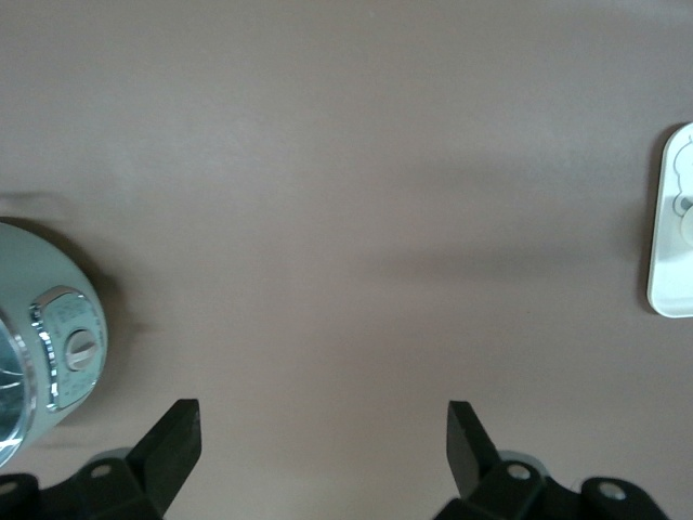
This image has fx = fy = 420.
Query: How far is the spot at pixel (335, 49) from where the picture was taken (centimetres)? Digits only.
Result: 43.3
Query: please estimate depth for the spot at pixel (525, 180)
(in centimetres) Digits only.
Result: 46.4
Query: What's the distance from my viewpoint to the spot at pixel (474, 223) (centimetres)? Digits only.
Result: 47.5
